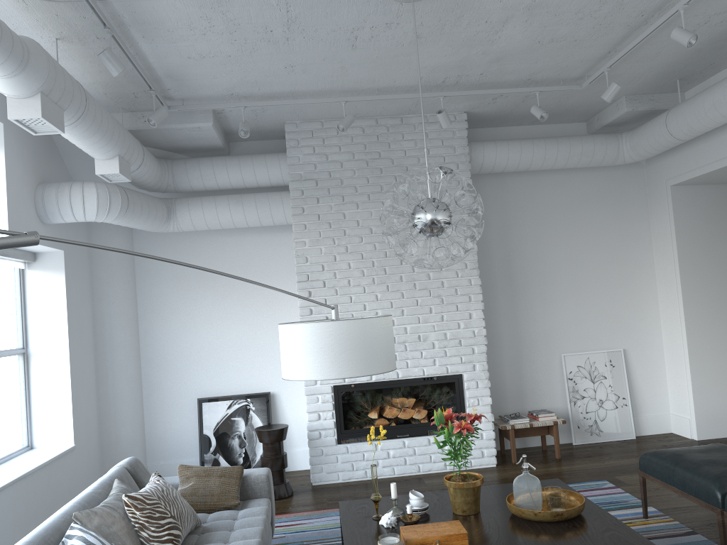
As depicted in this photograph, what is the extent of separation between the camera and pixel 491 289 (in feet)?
20.7

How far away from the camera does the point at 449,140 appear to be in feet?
18.9

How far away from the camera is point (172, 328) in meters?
6.02

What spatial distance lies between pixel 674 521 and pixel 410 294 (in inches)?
105

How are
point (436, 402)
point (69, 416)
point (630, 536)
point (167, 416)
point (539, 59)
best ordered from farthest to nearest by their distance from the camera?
point (167, 416)
point (436, 402)
point (69, 416)
point (539, 59)
point (630, 536)

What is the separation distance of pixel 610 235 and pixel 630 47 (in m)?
2.48

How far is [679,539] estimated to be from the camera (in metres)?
3.67

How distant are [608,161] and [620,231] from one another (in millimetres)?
809

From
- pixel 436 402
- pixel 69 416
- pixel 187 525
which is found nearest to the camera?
pixel 187 525

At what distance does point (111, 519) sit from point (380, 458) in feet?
9.78

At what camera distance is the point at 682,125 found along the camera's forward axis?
512cm

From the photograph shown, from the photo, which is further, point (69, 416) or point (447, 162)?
point (447, 162)

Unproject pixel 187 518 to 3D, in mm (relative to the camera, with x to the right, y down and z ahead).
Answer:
(-883, 1236, 3162)

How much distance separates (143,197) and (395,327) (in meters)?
2.42

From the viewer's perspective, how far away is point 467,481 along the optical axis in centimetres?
325

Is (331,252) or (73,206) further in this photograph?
(331,252)

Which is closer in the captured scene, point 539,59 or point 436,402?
point 539,59

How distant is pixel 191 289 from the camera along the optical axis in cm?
606

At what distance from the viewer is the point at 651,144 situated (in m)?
5.62

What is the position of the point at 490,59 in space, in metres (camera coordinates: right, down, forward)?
(0.92, -1.55, 4.58)

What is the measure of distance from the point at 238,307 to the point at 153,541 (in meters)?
3.32

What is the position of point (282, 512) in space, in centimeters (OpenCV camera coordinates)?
(-62, 183, 479)

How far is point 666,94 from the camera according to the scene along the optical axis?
5.73 metres
